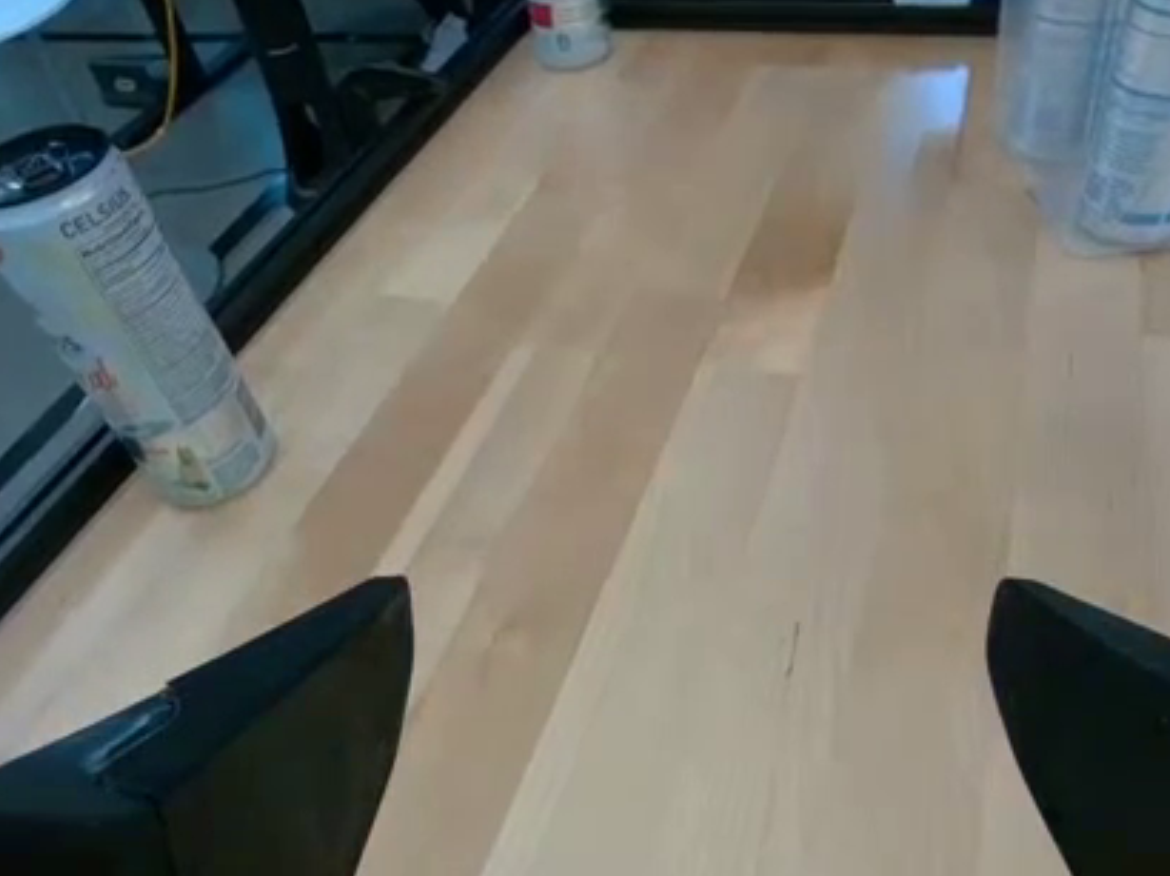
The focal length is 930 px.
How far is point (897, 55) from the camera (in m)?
0.614
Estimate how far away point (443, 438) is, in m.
0.423
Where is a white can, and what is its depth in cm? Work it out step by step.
Pixel: (569, 38)
Endpoints: (529, 5), (603, 0)
Span in the image = sqrt((603 - 529)**2 + (5 - 0)**2) = 74 px
Actual span ~ 5.2 cm
Distance from the camera = focal length * actual span / span in the image = 930 * 5.2 / 74 = 65.4 cm
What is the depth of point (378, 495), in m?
0.404
